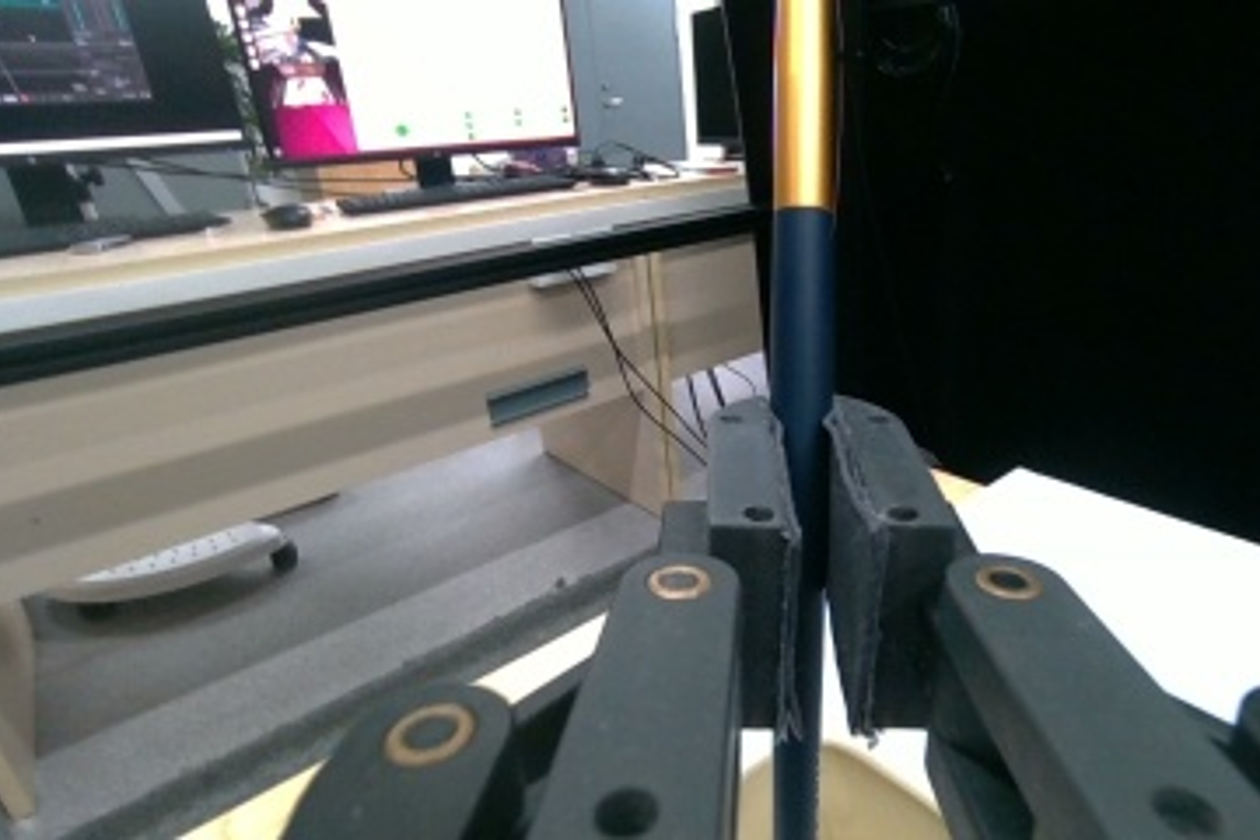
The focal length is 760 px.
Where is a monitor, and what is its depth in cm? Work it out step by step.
Position in the image: (407, 78)
Edge pixels: (253, 92), (572, 92)
Apparent size = 572 − 253 = 319 px
Real size ≈ 58.6 cm
Depth = focal length × real size / apparent size = 760 × 58.6 / 319 = 139.6 cm
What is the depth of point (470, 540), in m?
1.718
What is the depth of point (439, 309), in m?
1.264
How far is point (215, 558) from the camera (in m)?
1.502
